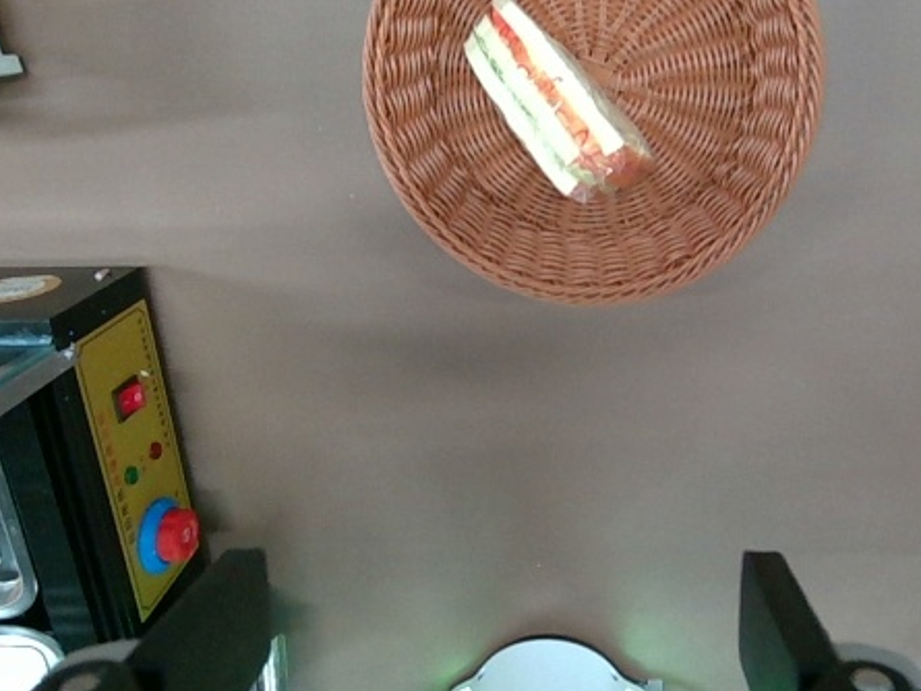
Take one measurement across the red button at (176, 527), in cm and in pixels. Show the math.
Actual span ≈ 4.2 cm
Endpoints: (176, 507), (176, 561)
Span in pixels = 561 - 507 = 54 px
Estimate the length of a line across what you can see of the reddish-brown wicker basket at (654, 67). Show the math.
Actual span ≈ 28.8 cm
Endpoints: (365, 67), (822, 67)
Span in pixels = 822 - 365 = 457 px
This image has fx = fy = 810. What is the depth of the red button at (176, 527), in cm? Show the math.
Depth = focal length · actual span / span in pixels = 810 · 4.2 / 54 = 63.0 cm
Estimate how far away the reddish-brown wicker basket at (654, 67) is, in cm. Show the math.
Depth = focal length · actual span / span in pixels = 810 · 28.8 / 457 = 51.0 cm
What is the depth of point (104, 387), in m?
0.561
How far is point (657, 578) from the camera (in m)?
0.710
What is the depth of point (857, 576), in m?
0.702
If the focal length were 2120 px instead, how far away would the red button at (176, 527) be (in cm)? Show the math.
Depth = focal length · actual span / span in pixels = 2120 · 4.2 / 54 = 164.9 cm
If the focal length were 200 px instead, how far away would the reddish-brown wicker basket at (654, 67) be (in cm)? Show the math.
Depth = focal length · actual span / span in pixels = 200 · 28.8 / 457 = 12.6 cm
